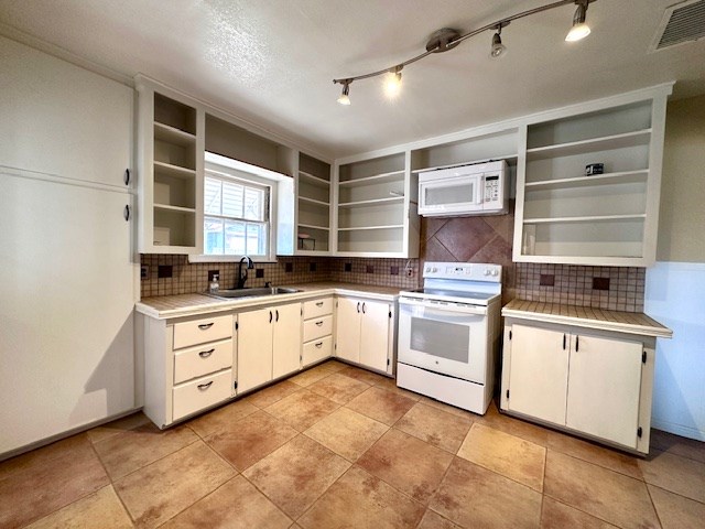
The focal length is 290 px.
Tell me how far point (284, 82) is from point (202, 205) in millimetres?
1181

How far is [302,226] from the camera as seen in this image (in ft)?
11.4

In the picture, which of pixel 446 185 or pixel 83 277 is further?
pixel 446 185

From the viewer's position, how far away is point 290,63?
1.82 meters

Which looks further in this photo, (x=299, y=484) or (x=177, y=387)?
(x=177, y=387)

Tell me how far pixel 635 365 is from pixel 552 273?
3.00ft

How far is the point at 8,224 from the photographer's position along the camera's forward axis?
165 centimetres

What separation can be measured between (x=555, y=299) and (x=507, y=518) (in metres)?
1.79

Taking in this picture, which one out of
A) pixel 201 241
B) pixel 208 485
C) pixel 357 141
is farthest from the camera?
pixel 357 141

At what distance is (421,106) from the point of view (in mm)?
2318

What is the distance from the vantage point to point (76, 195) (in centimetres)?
188

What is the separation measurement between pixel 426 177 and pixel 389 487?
8.27ft

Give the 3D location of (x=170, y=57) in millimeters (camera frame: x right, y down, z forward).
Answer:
(-1149, -1302, 1808)

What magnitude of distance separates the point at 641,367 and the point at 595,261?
75 cm

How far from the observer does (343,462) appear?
175cm

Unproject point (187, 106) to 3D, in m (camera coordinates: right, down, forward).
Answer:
(-1.34, -1.28, 2.33)

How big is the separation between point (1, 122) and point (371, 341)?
9.93 feet

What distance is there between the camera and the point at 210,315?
216 centimetres

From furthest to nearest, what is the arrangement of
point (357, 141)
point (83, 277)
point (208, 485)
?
point (357, 141), point (83, 277), point (208, 485)

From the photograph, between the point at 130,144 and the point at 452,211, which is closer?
the point at 130,144

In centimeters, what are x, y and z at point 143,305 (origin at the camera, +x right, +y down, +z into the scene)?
(-151, 30, 208)

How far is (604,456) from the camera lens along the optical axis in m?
1.85

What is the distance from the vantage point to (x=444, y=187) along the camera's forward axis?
109 inches
